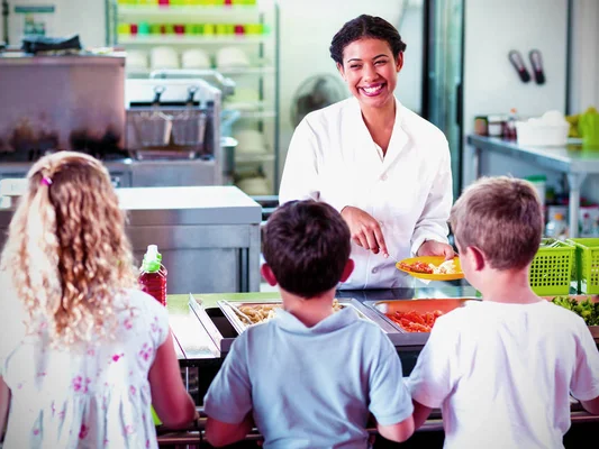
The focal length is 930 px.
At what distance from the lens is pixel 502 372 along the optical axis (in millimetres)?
1677

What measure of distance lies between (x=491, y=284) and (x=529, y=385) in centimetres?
20

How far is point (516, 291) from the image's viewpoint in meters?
1.73

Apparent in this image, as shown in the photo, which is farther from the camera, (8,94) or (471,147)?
(471,147)

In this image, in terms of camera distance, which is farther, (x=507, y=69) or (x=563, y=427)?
(x=507, y=69)

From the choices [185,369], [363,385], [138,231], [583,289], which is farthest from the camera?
[138,231]

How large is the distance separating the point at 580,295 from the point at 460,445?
100 cm

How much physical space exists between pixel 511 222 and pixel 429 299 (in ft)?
3.00

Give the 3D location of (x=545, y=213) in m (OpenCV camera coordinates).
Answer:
(1.75, -0.08, 6.56)

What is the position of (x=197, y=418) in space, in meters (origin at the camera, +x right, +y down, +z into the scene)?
(-0.20, 0.37, 1.79)

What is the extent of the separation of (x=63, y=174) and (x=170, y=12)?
659 centimetres

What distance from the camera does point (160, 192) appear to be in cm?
408

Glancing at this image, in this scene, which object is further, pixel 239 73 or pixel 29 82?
pixel 239 73

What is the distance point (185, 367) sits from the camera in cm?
206

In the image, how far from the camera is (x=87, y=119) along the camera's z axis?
18.9ft

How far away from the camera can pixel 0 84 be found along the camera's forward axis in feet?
18.7

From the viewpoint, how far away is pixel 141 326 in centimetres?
159

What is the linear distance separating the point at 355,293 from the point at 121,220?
124cm

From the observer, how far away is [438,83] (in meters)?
8.08

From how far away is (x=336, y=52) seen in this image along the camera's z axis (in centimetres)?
276

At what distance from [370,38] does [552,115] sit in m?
3.82

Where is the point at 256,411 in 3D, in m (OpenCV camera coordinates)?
(-0.08, 0.34, 1.68)

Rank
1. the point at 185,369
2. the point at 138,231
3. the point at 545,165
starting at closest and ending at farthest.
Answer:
the point at 185,369 < the point at 138,231 < the point at 545,165
